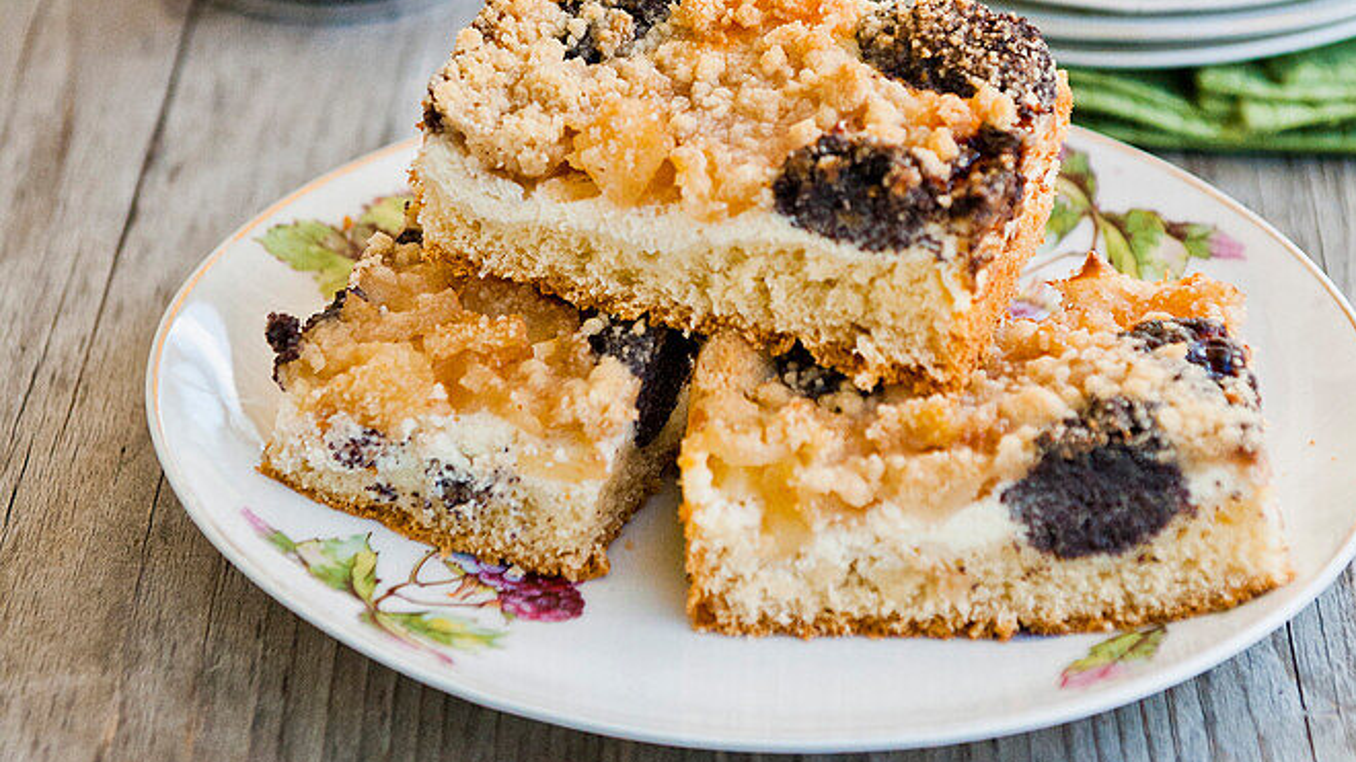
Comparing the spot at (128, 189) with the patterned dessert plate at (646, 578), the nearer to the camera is the patterned dessert plate at (646, 578).
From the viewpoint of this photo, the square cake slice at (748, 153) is 49.5cm away.
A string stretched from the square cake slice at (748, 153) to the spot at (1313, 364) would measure 10.2cm.
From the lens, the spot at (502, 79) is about 51.2cm away.
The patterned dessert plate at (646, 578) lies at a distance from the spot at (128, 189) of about 18.1cm.
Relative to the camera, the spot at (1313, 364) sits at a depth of 52.1cm.
